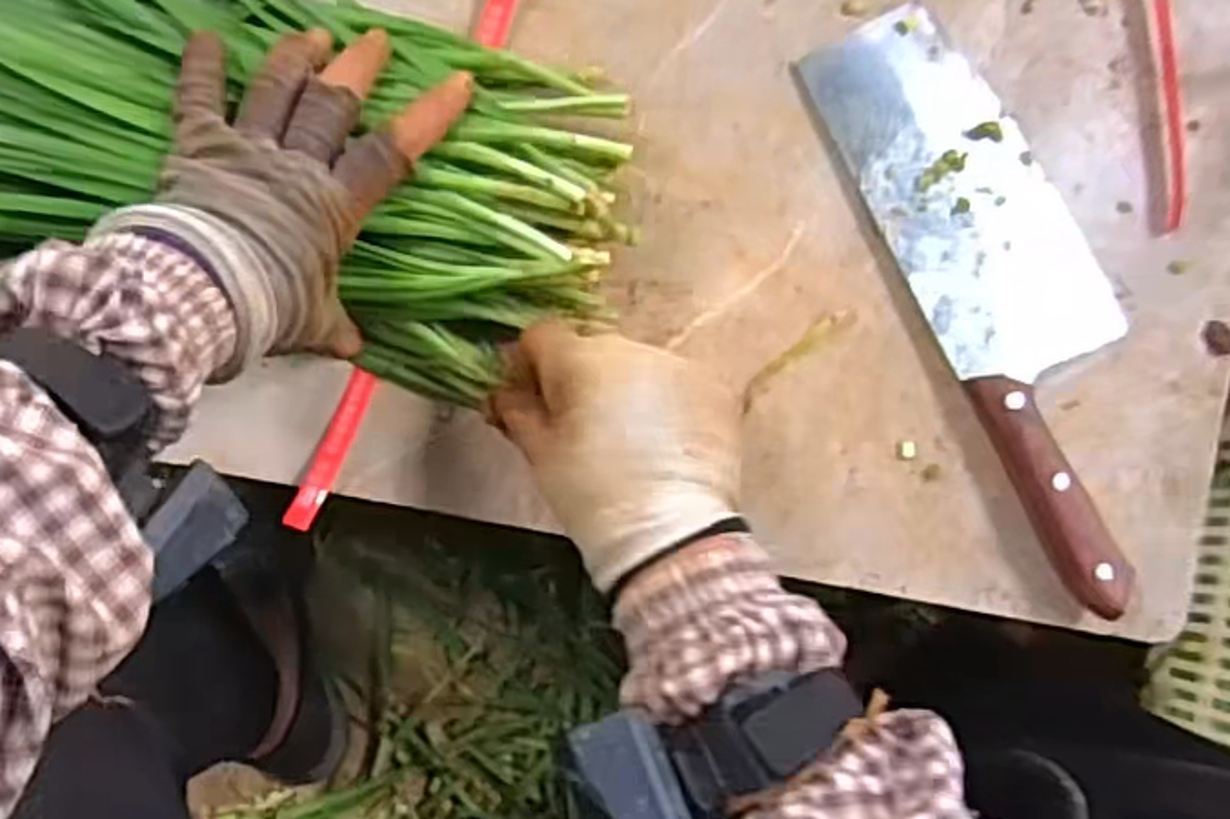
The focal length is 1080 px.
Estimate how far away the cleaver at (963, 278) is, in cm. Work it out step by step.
Opposite edges: (828, 42), (1131, 607)
True size ~ 28.8 cm
Size in the image = sqrt((1131 - 828)**2 + (607 - 42)**2) = 641 px
Depth = focal length * true size / size in the image = 1080 * 28.8 / 641 = 48.5 cm
